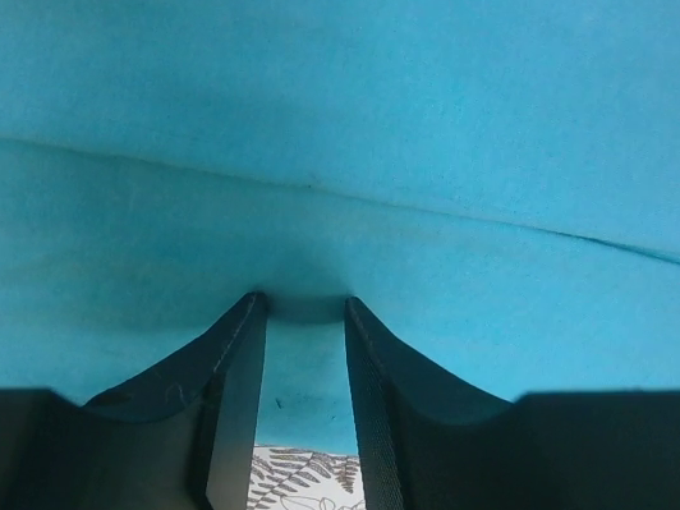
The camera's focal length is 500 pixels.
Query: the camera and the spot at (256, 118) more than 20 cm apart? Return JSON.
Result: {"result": false}
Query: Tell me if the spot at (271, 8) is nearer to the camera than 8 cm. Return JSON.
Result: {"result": false}
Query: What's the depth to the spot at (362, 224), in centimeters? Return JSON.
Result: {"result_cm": 13.9}
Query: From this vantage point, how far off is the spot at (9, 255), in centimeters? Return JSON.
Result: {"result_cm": 12.9}
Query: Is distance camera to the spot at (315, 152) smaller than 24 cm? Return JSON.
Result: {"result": true}
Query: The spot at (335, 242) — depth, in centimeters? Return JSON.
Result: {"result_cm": 14.1}
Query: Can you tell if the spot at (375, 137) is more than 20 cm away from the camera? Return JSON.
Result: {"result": false}
